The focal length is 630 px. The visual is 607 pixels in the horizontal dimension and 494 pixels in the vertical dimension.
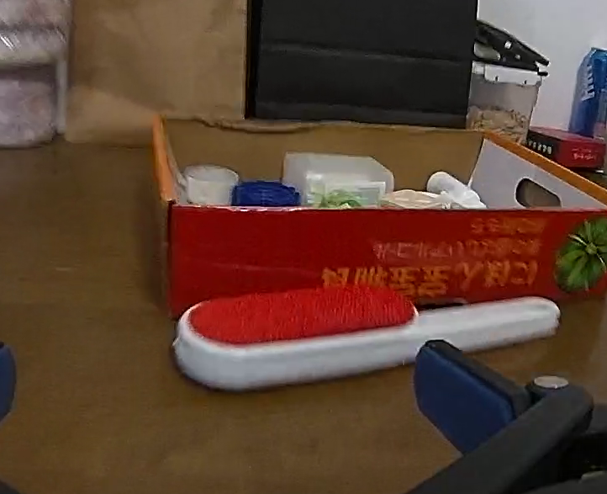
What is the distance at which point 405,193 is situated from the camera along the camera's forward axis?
511mm

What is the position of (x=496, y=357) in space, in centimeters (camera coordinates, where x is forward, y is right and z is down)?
(35.3, 11.4, 6.5)

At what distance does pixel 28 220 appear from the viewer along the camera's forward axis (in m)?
0.461

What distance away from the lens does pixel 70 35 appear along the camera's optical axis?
671mm

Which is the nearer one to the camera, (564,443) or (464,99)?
(564,443)

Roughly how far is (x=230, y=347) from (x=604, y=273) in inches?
11.54

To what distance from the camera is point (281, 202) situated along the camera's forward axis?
0.503 m

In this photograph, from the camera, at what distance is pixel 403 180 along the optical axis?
600 mm

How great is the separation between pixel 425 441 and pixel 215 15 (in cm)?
54.3

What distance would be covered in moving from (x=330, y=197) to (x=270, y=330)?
22.9 centimetres

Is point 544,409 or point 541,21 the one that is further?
point 541,21

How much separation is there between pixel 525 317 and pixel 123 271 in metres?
0.259

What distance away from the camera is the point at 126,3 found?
658 mm

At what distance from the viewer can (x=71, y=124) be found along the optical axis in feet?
2.255

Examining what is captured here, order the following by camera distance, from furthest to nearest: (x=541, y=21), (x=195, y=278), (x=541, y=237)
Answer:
(x=541, y=21)
(x=541, y=237)
(x=195, y=278)

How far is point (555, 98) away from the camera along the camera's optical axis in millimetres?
866

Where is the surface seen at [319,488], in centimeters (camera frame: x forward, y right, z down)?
(24.7, 0.9, 10.0)

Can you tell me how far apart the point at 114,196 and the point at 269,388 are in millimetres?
291

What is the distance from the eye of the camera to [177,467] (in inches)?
9.76

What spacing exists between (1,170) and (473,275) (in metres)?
0.456

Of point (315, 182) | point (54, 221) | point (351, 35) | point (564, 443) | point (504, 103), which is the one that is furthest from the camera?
point (504, 103)

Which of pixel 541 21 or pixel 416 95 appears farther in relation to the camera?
pixel 541 21

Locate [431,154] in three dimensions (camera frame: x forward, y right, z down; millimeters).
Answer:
(601, 126, -88)
